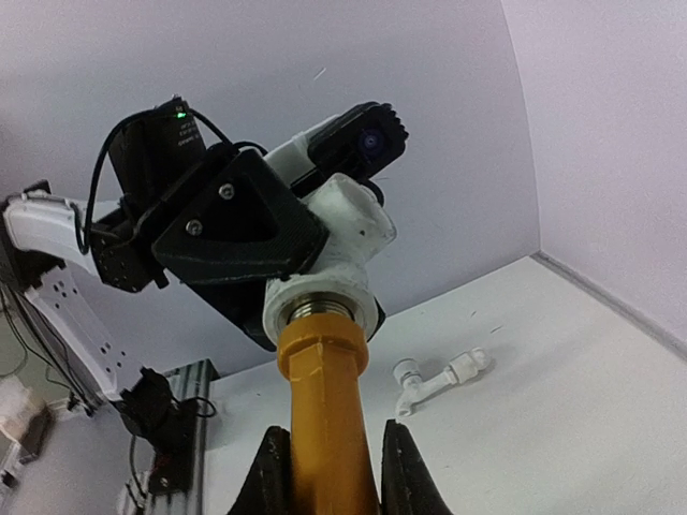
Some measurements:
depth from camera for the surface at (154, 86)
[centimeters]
around 49.1 centimeters

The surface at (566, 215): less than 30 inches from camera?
yes

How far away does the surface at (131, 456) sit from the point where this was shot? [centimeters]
around 52.4 centimeters

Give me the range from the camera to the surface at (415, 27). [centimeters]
around 53.8 centimeters

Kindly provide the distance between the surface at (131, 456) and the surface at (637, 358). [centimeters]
around 83.4 centimeters

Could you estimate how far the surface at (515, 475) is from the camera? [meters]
around 0.341 meters

